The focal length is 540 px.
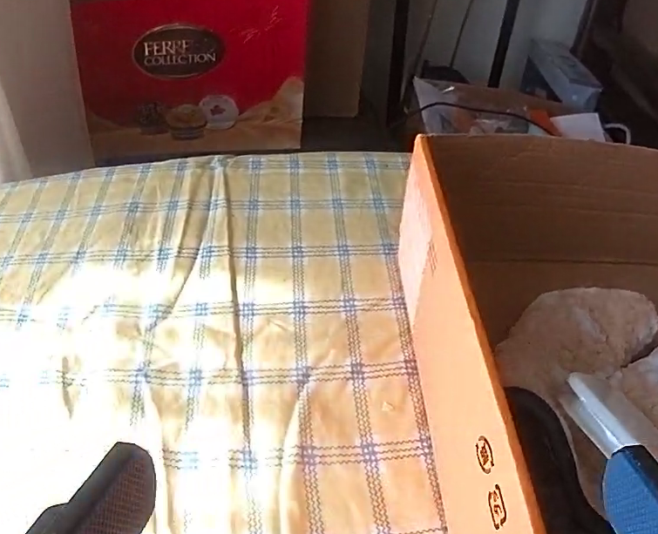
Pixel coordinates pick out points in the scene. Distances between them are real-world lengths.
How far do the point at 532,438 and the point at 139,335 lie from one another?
0.704 feet

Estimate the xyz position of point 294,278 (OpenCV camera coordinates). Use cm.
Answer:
(-2.1, 0.7, 33.0)

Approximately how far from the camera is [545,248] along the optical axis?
343mm

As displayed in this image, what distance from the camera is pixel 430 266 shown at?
9.45 inches

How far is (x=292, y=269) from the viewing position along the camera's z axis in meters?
0.33

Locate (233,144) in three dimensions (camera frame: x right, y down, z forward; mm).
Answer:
(-135, -171, 731)

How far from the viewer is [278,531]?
0.21 metres

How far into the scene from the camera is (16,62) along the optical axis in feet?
1.30

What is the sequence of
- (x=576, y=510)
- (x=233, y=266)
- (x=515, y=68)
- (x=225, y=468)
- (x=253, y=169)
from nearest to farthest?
(x=576, y=510) → (x=225, y=468) → (x=233, y=266) → (x=253, y=169) → (x=515, y=68)

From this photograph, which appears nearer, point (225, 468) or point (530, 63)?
point (225, 468)

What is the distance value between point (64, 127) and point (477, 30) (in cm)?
85.7

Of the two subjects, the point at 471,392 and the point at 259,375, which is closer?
the point at 471,392

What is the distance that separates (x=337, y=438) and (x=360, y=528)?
0.155ft

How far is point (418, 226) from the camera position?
0.865ft

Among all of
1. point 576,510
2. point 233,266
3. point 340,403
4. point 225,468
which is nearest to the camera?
point 576,510

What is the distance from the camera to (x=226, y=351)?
0.29 m

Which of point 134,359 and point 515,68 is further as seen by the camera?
point 515,68

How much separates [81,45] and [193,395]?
0.53m

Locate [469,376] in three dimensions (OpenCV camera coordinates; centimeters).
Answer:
(5.1, 4.0, 18.9)

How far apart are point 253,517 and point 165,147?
0.60 metres

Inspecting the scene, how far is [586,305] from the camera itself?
28.2 cm

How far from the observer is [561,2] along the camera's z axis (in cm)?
101.2

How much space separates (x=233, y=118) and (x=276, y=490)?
1.881 feet
